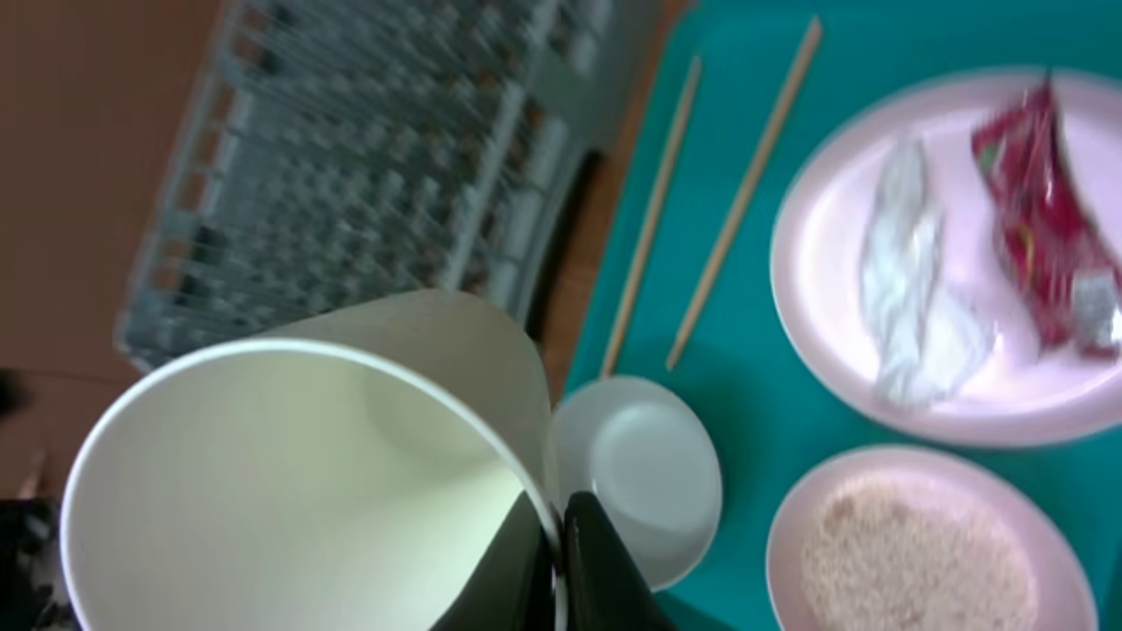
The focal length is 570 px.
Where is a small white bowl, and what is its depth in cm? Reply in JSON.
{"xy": [633, 454], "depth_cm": 36.8}
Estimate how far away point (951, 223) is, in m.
0.29
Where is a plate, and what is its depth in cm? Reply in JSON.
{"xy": [1038, 400], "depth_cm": 25.9}
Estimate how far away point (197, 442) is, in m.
0.10
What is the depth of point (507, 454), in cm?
7.4
